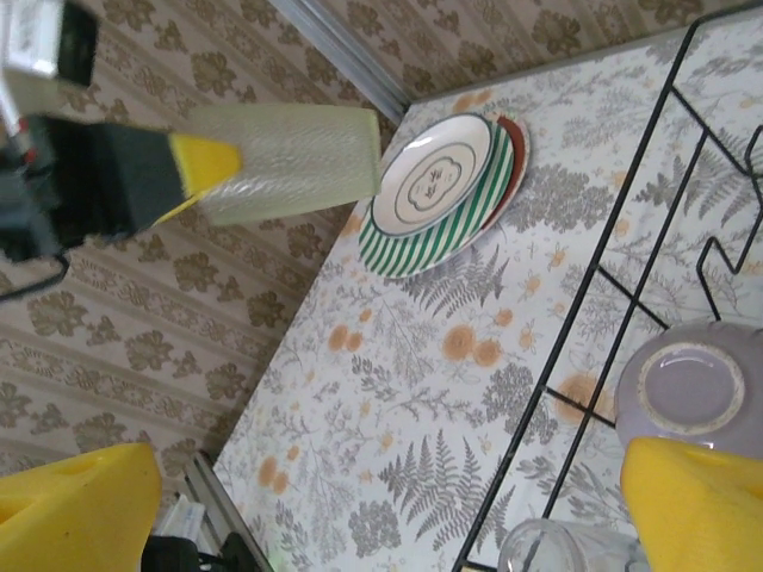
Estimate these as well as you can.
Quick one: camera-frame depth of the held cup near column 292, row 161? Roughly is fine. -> 281 millimetres
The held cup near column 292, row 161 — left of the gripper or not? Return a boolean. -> true
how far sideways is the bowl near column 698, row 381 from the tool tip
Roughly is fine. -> 164 millimetres to the right
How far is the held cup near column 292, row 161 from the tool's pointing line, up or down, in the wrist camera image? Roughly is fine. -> 21 millimetres up
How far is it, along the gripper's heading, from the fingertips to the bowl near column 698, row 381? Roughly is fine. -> 127 millimetres
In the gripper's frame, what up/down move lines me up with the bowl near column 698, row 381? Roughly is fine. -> 76 millimetres down
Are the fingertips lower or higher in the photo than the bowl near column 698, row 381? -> lower
